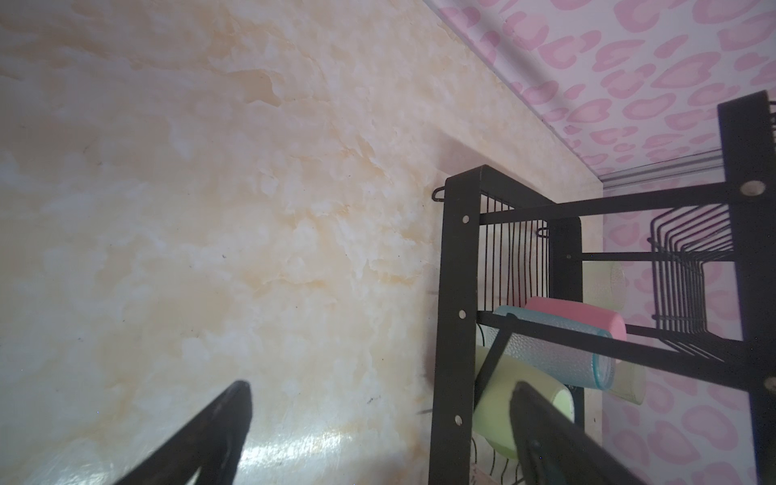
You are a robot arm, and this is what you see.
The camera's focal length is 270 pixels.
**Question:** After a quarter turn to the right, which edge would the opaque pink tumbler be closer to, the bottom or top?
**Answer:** Bottom.

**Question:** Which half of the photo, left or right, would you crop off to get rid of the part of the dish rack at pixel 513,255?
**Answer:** Right.

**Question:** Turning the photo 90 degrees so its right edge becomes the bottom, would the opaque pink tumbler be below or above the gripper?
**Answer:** Below.

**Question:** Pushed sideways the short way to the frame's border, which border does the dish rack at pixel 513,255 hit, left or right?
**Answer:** Right.

